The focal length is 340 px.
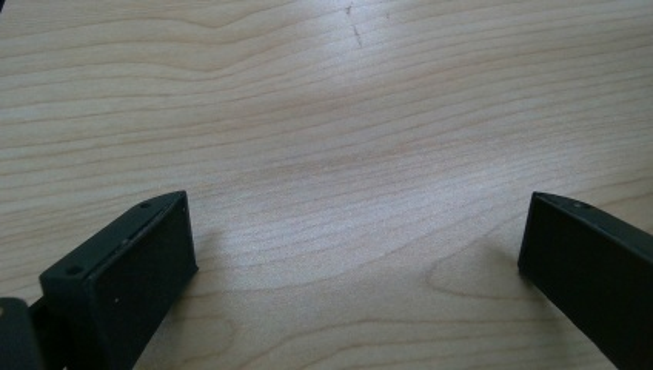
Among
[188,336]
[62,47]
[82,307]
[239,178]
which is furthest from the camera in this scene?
[62,47]

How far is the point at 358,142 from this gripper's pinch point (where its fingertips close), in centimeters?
2.2

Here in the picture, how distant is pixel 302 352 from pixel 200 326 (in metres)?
0.028

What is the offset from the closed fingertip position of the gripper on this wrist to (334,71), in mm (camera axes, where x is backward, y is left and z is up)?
(-14, 6, 51)

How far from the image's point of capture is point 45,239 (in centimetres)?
9.9

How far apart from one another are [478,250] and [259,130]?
8.0cm

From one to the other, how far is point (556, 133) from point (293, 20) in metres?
0.110

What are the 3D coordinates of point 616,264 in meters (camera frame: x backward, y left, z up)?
(-0.061, -0.053, -0.014)

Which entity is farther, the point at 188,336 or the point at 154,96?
the point at 154,96

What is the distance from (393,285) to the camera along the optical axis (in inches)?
3.67

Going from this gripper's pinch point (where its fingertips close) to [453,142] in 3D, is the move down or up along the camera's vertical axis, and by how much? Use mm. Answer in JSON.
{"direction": "up", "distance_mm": 22}

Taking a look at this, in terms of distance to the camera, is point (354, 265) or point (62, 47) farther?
point (62, 47)

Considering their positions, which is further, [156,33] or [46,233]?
[156,33]

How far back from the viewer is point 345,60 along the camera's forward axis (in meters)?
0.130

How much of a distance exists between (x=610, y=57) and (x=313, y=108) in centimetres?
12.0

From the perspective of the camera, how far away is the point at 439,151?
4.41 inches

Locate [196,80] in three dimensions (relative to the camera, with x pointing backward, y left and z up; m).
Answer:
(-0.125, 0.049, 0.039)

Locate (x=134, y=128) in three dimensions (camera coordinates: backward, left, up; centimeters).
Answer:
(-11.6, 6.7, 2.0)

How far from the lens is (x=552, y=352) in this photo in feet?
0.282

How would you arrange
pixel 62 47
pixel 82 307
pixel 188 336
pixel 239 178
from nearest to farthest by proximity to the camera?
pixel 82 307
pixel 188 336
pixel 239 178
pixel 62 47

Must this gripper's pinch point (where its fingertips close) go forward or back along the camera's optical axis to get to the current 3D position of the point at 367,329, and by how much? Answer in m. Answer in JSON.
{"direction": "back", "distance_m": 0.025}

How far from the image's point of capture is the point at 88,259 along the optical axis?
0.056 metres

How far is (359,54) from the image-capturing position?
0.131 meters

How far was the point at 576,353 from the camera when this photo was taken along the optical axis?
86 mm

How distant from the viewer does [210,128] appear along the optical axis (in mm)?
116

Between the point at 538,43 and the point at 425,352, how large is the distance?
0.127 meters

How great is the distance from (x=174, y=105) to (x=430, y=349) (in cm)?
11.4
